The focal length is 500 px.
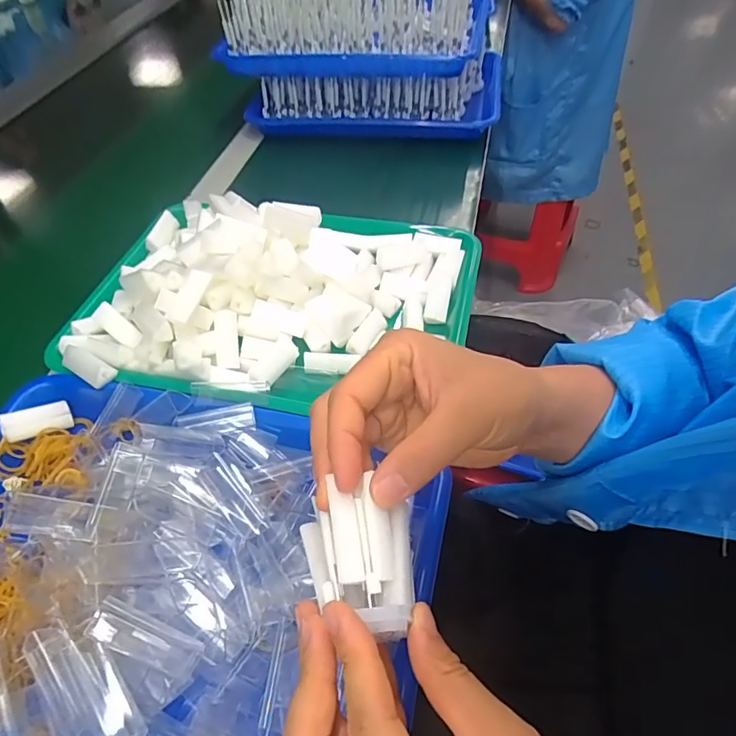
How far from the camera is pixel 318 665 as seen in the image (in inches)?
6.86

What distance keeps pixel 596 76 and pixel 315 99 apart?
2.851 feet

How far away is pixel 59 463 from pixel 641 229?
6.625 ft

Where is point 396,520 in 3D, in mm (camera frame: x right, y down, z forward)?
(12, 66, 212)

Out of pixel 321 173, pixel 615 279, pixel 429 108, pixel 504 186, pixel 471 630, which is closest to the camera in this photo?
pixel 471 630

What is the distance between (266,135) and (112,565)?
620mm

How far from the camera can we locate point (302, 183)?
791 mm

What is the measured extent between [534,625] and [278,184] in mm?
693

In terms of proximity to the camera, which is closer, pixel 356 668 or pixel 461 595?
pixel 356 668

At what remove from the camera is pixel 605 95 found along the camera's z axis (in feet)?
4.32

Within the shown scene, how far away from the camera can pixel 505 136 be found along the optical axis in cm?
133.3

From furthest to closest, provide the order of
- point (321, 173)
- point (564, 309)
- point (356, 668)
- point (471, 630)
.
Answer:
point (564, 309), point (321, 173), point (471, 630), point (356, 668)

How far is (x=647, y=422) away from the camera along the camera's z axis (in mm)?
274

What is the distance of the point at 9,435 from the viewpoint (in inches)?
13.53

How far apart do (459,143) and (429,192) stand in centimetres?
9.2

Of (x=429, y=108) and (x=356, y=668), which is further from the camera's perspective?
(x=429, y=108)

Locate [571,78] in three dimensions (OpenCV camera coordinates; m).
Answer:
(0.456, -0.651, 1.249)

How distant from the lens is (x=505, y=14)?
116.3 cm

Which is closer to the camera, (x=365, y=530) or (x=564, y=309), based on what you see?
(x=365, y=530)

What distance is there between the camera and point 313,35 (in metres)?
0.68

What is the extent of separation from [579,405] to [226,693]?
23.6 cm

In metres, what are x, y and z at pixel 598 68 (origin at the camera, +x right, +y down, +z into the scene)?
(0.521, -0.677, 1.263)

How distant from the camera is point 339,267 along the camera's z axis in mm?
471
